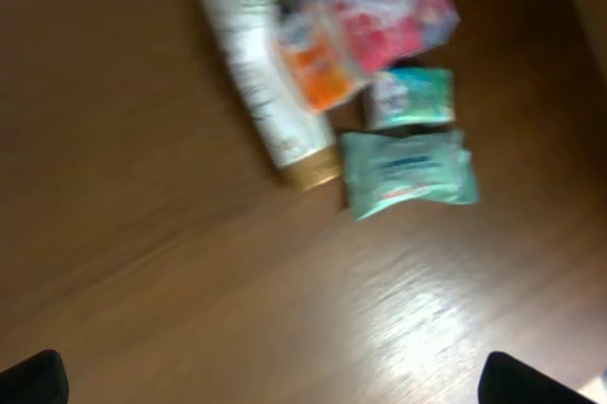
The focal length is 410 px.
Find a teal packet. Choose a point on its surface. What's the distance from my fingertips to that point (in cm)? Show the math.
Where the fingertips would meet: pixel (266, 375), depth ≈ 9.5 cm
Teal packet: pixel (414, 168), depth ≈ 38.5 cm
Ahead = object depth − fingertip depth = 38.5 − 9.5 = 29.0 cm
Right of the fingertips ≈ 13.9 cm
Down from the fingertips ≈ -8.9 cm
Total distance = √(ahead² + right² + down²) = √(29.0² + 13.9² + (-8.9)²) = 33.4 cm
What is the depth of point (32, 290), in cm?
36.6
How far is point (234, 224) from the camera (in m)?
0.40
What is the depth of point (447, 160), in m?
0.39
